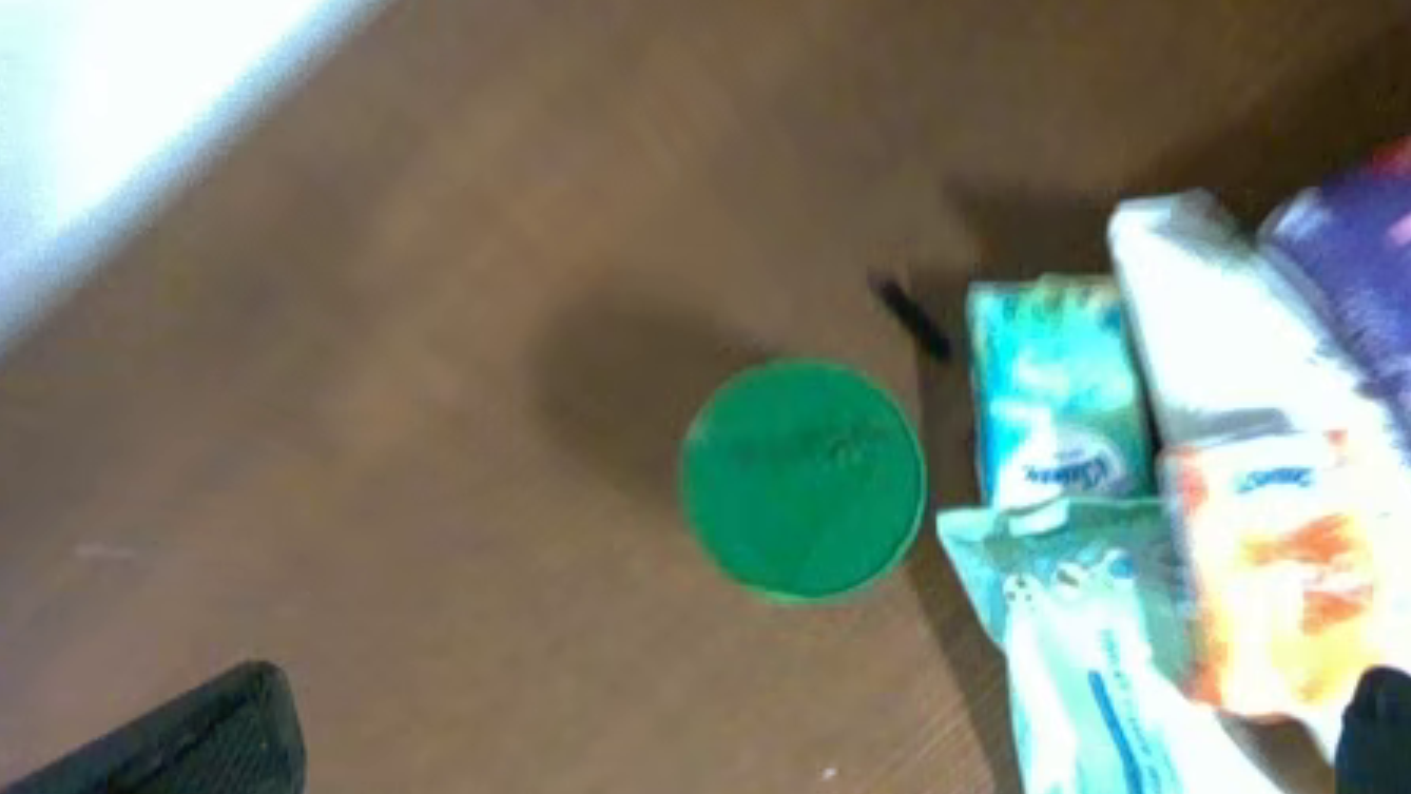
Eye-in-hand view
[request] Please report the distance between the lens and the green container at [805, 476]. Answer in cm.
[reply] around 26.9 cm
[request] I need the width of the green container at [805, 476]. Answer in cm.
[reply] around 6.4 cm
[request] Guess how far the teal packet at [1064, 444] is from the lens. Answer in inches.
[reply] around 12.5 in
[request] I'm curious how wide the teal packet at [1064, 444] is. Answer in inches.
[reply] around 2.0 in
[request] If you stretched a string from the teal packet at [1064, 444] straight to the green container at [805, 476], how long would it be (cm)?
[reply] around 9.4 cm
